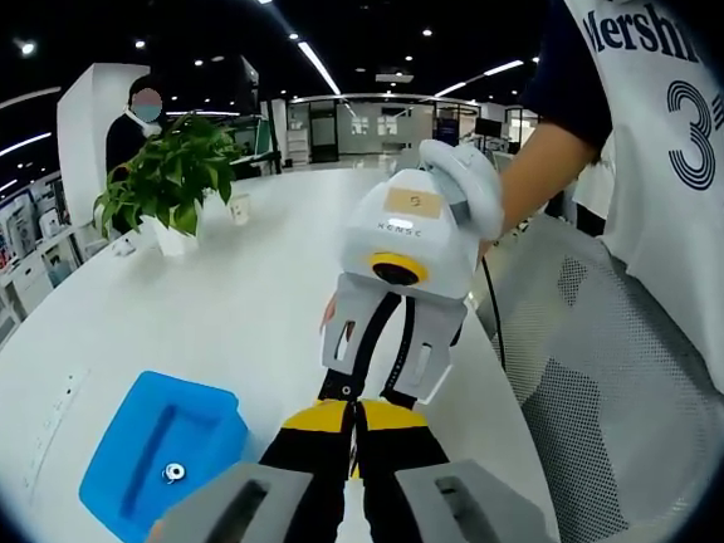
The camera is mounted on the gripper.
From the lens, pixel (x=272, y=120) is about 150.7 centimeters away.
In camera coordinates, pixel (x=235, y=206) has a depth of 67.4 centimeters.
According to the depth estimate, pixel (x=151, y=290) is 40.5 centimeters from the camera.
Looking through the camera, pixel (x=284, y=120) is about 525.2 centimeters away.
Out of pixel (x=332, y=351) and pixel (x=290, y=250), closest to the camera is pixel (x=332, y=351).
